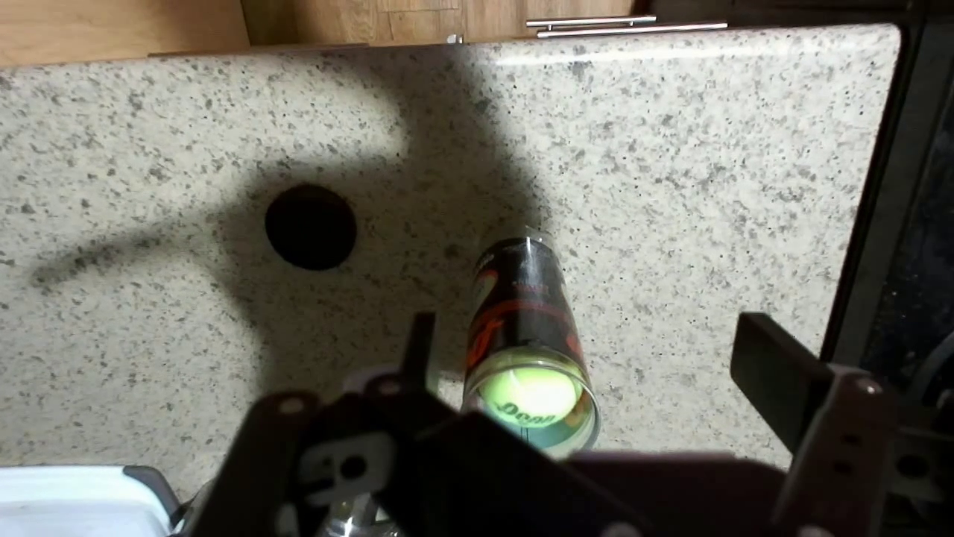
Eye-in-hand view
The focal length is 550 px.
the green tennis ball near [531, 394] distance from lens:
306 millimetres
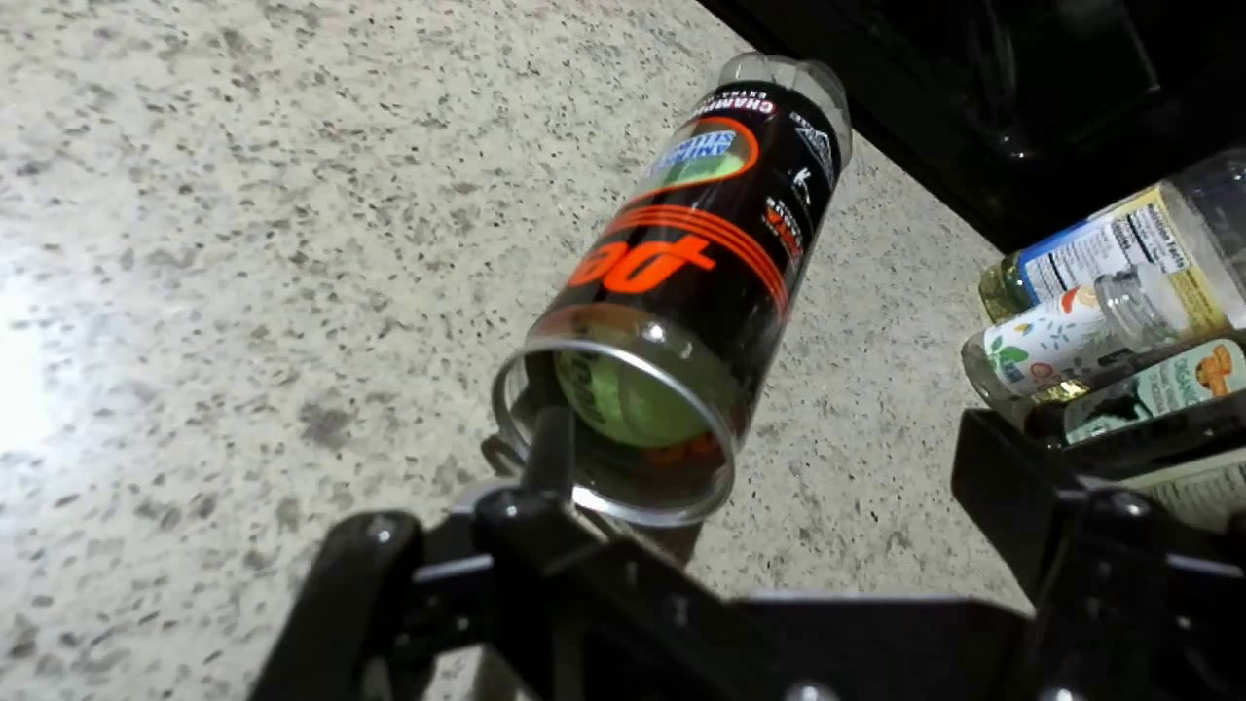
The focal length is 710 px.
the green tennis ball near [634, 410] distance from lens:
214 millimetres
